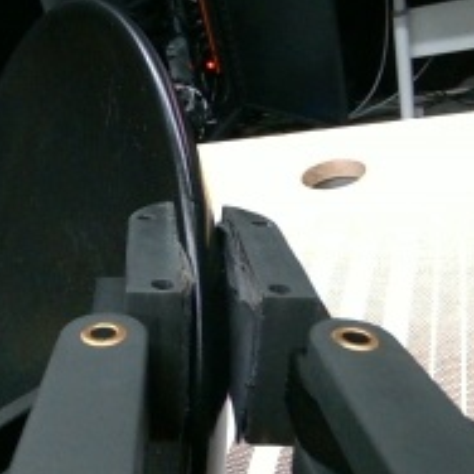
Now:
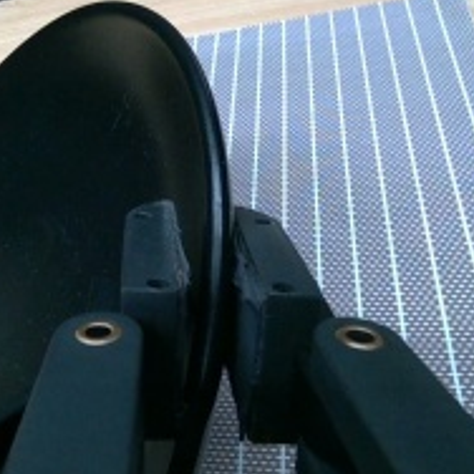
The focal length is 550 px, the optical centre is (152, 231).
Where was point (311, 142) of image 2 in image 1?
out of view
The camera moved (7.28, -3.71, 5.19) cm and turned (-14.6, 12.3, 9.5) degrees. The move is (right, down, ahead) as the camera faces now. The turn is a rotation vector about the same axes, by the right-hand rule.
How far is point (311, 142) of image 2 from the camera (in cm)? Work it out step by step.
In image 1: out of view, so can't triangulate
Estimated depth ≈ 24.5 cm
